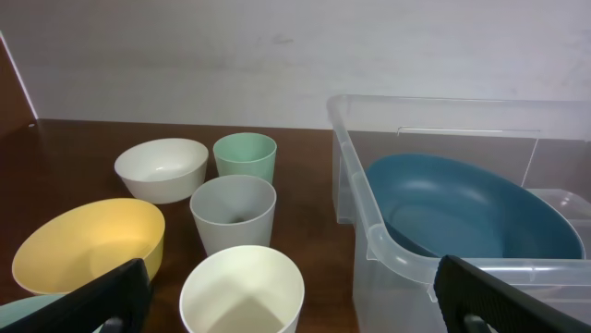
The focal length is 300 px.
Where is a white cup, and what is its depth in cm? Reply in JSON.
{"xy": [233, 200], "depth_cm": 31.2}
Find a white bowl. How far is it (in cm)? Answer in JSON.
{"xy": [161, 166], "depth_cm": 45.2}
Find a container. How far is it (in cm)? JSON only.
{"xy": [520, 139], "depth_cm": 39.9}
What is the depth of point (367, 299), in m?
0.23
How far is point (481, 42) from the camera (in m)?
0.54
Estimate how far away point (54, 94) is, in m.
0.62
